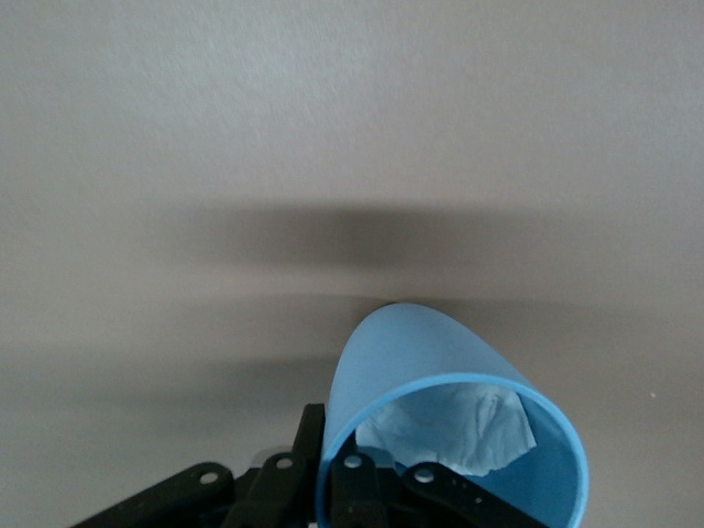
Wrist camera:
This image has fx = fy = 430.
The point at 425,290 vs the point at 331,407: is the first one nearer the camera?
1. No
2. Yes
1. No

The point at 332,394 vs the point at 48,444: is the first one nearer the camera?
1. Yes
2. No
1. Yes

The point at 250,189 vs the point at 243,457: is the first one nearer the camera?
1. No
2. Yes
2. Yes

What's the camera depth reading for the point at 586,417?
1. 17 inches
2. 10 inches
3. 3 inches
4. 6 inches
2. 10 inches

Any idea how far the point at 48,444 is from the point at 243,457?
1. 2 inches
2. 4 inches
2. 4 inches

